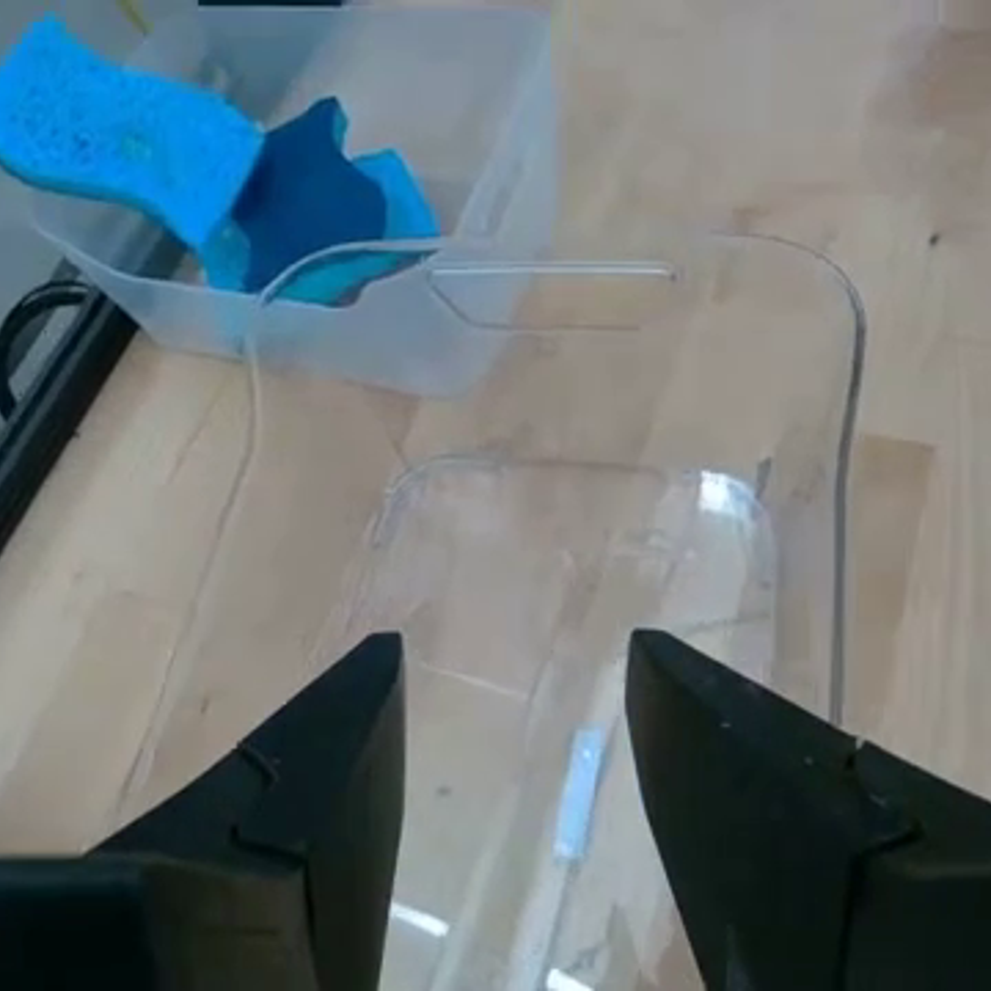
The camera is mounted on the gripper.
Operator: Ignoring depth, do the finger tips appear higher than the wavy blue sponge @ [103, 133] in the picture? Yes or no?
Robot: No.
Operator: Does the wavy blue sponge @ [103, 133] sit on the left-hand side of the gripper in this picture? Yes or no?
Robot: Yes.
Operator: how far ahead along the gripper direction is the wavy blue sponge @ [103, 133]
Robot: 28.8 centimetres.
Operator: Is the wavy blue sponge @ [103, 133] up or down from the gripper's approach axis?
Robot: Up.
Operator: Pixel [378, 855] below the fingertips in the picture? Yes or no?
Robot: Yes.
